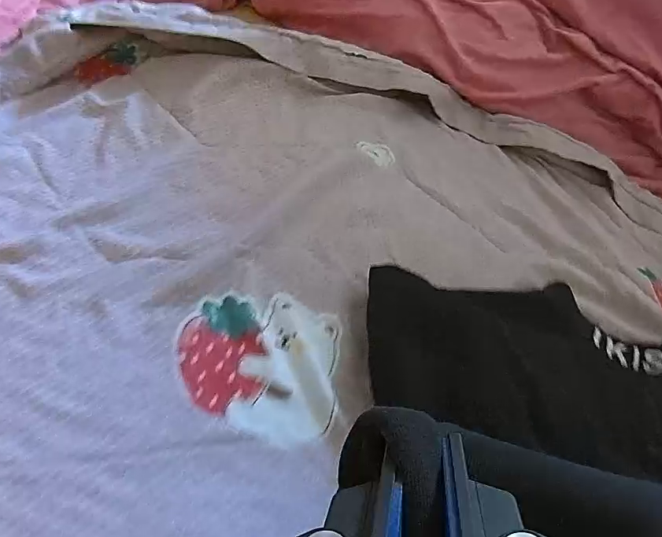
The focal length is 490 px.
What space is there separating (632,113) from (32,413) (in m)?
0.646

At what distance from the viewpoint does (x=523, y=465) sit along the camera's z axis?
140mm

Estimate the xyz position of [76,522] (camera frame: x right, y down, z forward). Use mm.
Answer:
(-110, 97, 160)

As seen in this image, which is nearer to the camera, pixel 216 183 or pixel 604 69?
pixel 216 183

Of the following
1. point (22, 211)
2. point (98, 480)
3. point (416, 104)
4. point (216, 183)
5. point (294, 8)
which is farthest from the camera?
point (294, 8)

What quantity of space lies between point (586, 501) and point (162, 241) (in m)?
0.252

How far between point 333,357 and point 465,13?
422 mm

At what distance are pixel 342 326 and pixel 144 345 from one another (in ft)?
0.363

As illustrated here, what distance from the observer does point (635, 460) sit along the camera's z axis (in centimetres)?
23.3

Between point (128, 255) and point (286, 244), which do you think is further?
point (286, 244)

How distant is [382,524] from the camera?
0.259 feet

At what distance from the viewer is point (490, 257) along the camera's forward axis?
1.148 feet

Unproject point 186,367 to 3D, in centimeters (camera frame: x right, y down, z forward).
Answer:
(-7.2, 4.7, 23.0)

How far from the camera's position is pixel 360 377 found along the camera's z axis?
25.4 cm

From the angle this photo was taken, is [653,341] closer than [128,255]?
No

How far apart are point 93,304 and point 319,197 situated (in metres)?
0.168

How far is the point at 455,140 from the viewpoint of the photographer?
1.517 feet

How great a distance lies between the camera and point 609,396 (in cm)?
26.8

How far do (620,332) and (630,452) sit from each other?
129 millimetres

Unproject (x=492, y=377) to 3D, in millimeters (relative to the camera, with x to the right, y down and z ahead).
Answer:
(84, 57, 238)

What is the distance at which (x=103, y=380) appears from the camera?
211 mm

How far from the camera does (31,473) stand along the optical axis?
0.549 ft

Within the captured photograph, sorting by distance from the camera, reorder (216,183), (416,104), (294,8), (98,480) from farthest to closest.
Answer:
(294,8) → (416,104) → (216,183) → (98,480)
